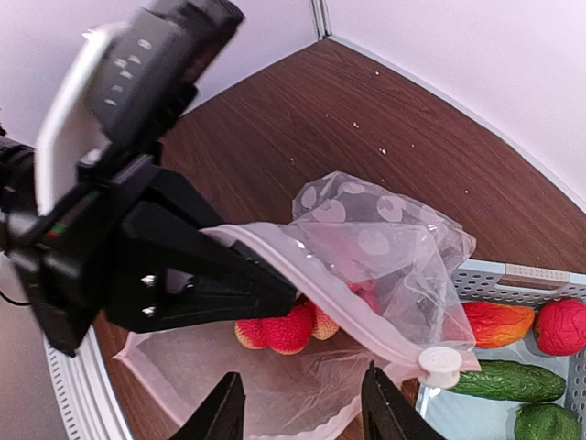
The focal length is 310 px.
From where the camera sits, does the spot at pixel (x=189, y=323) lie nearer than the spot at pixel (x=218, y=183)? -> yes
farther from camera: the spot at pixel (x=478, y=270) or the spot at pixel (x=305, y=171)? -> the spot at pixel (x=305, y=171)
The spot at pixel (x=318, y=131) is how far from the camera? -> approx. 50.1 cm
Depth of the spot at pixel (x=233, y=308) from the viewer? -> approx. 13.2 cm
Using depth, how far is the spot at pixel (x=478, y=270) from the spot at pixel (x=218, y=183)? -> approx. 38.7 cm
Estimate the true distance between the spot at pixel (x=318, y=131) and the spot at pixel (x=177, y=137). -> approx. 28.1 cm
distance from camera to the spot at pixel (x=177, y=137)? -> approx. 57.0 cm
